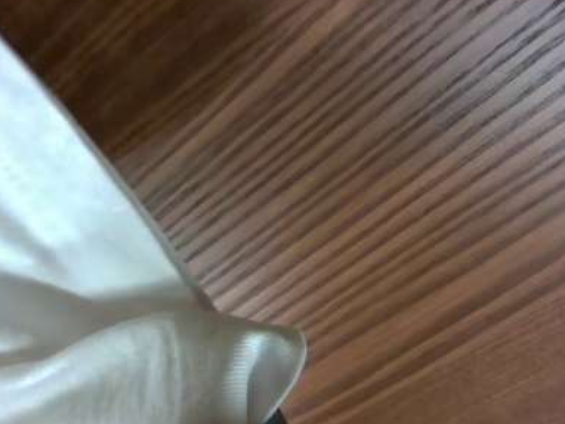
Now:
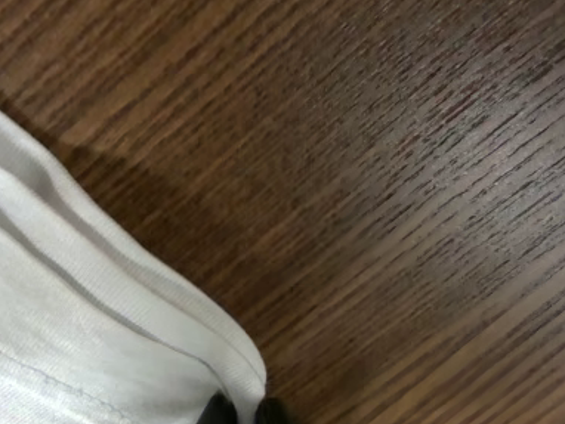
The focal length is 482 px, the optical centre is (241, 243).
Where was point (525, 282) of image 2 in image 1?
out of view
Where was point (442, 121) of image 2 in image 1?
out of view
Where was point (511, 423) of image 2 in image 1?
[434, 49]
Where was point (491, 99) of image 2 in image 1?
out of view
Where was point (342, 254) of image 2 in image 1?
out of view
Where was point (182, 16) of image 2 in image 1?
out of view
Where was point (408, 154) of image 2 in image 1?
out of view
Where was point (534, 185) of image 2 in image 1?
out of view
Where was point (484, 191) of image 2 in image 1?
out of view
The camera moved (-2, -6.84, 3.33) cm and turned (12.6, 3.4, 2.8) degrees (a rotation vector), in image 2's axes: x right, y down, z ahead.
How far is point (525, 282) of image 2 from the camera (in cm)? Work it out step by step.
Same point in image 1: out of view, so can't triangulate
Depth by eye ≈ 9.9 cm
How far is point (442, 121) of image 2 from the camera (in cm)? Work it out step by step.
Same point in image 1: out of view, so can't triangulate
Depth by eye ≈ 8.4 cm
